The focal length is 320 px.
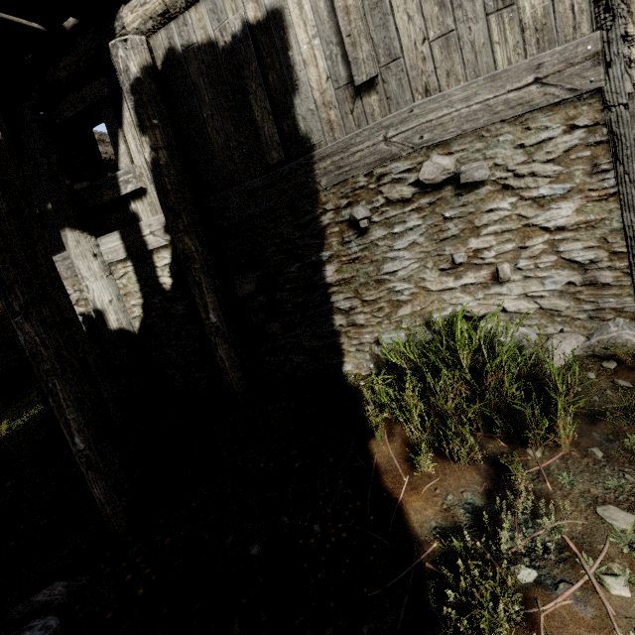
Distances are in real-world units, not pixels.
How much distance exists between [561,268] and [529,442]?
186 cm

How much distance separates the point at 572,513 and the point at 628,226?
254 cm

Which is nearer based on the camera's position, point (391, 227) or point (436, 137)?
point (436, 137)

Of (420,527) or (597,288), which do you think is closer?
(420,527)

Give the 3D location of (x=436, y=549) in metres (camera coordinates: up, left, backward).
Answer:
(-1.49, -0.76, -2.04)

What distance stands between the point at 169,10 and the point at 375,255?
3789mm

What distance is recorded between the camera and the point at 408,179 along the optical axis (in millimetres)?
3424

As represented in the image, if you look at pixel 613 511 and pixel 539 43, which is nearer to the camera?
pixel 613 511

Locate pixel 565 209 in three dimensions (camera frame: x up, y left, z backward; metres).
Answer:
(1.03, -2.36, -3.03)

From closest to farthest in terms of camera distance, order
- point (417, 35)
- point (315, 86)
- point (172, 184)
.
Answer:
point (417, 35) < point (315, 86) < point (172, 184)

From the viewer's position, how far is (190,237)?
4.21 metres

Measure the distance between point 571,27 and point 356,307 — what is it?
10.3 ft

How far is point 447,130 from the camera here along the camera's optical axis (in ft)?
10.3

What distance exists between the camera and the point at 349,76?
10.9 ft

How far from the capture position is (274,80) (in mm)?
3588

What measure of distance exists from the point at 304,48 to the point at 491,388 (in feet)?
12.6

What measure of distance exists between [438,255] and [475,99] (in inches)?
58.0

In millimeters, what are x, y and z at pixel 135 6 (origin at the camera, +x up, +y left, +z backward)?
(3762, 2202, -3840)

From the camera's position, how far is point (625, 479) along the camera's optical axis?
2.06 m

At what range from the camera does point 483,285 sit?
3.45m

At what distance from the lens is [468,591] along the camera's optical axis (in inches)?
68.7

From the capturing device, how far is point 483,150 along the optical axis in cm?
312

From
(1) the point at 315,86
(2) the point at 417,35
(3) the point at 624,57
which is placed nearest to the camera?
(3) the point at 624,57
